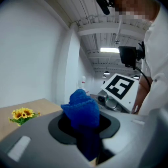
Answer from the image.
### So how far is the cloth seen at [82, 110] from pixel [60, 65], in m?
1.12 m

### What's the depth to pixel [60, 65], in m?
0.96 m

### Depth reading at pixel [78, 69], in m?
1.95 m

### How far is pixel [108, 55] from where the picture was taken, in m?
2.50 m

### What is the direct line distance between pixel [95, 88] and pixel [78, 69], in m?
3.12 m

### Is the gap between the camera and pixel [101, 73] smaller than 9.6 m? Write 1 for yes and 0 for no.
1

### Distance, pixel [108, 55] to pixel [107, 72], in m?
1.22 m

